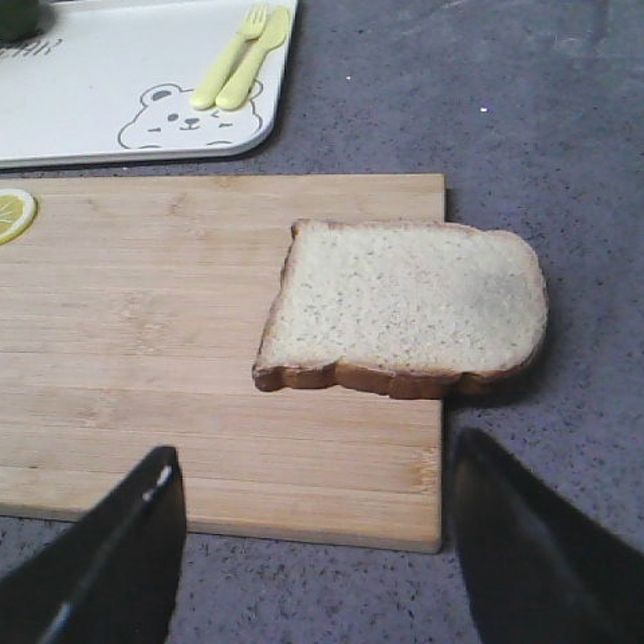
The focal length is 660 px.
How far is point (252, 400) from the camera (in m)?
0.326
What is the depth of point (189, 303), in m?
0.374
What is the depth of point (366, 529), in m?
0.277
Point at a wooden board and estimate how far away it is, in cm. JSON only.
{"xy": [59, 352], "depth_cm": 36.3}
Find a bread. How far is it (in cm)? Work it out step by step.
Position in the image: (401, 309)
Endpoints: (271, 307), (546, 313)
Apparent size = √((546 − 271)² + (313 − 307)²) = 275 px
Real size ≈ 13.5 cm
Depth = focal length × real size / apparent size = 660 × 13.5 / 275 = 32.4 cm
